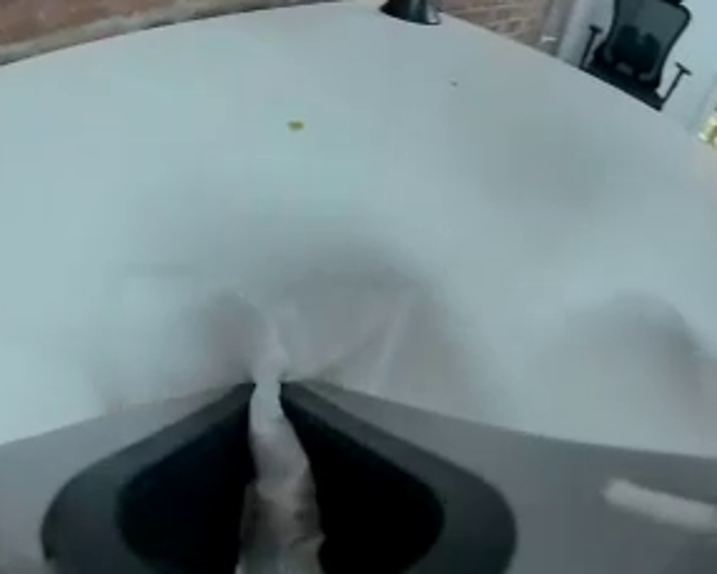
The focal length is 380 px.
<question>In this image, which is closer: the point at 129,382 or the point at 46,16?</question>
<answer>Pretty sure it's the point at 129,382.</answer>
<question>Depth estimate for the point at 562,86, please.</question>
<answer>Somewhere near 417 mm.</answer>
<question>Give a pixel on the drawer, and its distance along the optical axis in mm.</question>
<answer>I can't find the drawer in this picture.</answer>
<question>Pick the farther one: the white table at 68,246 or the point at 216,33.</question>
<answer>The point at 216,33 is the farther one.</answer>
